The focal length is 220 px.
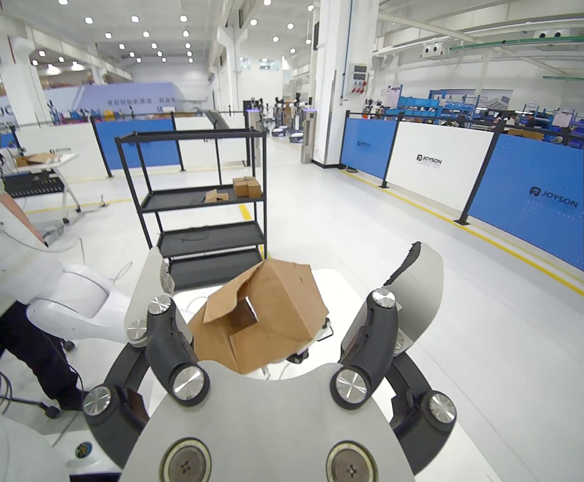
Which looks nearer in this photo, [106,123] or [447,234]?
[447,234]

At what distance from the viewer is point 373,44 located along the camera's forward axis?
10.823 feet

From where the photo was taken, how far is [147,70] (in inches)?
174.36

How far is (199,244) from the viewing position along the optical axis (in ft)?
4.724

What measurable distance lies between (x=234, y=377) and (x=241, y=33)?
601.9 cm

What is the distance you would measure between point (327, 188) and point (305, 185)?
36.4cm

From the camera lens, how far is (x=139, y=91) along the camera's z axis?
12.470 ft

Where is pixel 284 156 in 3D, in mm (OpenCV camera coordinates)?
(91, -1775, 5016)

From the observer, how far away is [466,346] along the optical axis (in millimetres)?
1166

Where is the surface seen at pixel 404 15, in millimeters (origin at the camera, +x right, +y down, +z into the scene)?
(2431, -4218, 3810)

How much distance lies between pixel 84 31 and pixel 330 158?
17.041 feet

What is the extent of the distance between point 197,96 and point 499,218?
575.8 cm

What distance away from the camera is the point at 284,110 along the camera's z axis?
491.2cm

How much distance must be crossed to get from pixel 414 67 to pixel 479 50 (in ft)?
3.843

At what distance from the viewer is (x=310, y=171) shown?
412.6cm

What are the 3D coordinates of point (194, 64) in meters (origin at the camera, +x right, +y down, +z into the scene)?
(-1.838, -3.686, 4.612)

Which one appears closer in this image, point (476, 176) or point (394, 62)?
point (476, 176)

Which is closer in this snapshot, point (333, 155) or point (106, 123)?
point (106, 123)

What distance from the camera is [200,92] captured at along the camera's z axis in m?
4.830

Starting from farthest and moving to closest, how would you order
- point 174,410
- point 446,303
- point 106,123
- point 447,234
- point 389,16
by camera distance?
1. point 389,16
2. point 106,123
3. point 447,234
4. point 446,303
5. point 174,410

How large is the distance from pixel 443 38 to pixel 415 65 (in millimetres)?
632

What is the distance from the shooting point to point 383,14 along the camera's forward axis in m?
3.520

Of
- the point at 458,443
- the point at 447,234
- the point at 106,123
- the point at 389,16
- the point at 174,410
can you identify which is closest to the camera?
the point at 174,410
